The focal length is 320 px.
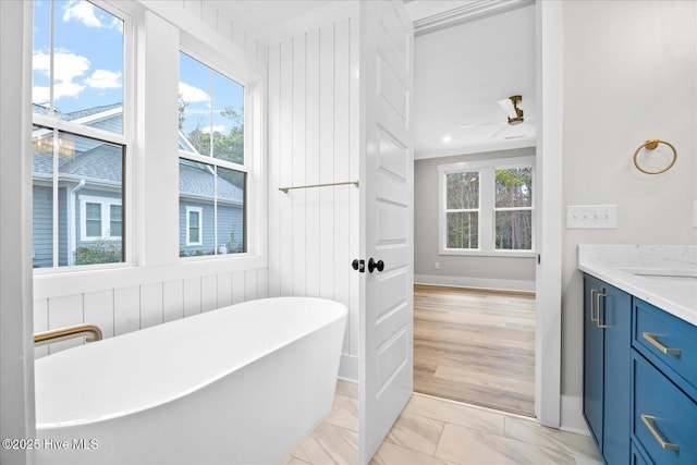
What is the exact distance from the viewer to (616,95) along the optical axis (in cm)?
160

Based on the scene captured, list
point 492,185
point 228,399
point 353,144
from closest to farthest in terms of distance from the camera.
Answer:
point 228,399, point 353,144, point 492,185

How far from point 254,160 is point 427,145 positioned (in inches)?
156

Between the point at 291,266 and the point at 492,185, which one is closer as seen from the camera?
the point at 291,266

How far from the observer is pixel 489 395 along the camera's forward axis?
2033 mm

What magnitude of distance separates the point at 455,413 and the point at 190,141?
2.47m

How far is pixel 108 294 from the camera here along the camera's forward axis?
167cm

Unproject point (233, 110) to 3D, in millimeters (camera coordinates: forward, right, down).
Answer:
(2564, -932, -990)

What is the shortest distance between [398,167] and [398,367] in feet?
3.64

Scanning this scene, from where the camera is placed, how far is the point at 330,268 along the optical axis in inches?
95.8

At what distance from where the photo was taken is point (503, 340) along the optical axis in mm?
3047

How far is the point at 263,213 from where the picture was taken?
268 centimetres

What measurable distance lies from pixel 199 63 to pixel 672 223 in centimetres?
299

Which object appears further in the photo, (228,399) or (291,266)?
(291,266)

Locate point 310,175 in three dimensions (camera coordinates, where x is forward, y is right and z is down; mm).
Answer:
(2508, -298, -449)

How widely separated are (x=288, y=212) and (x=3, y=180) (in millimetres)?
2330

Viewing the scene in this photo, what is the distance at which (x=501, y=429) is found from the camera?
1.69 m

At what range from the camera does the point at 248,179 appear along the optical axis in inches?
105

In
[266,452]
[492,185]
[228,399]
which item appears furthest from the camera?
[492,185]

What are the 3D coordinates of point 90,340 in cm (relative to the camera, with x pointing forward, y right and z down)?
(153, -125, 52)

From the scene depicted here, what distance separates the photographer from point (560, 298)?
1687 millimetres

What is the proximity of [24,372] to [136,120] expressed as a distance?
195cm
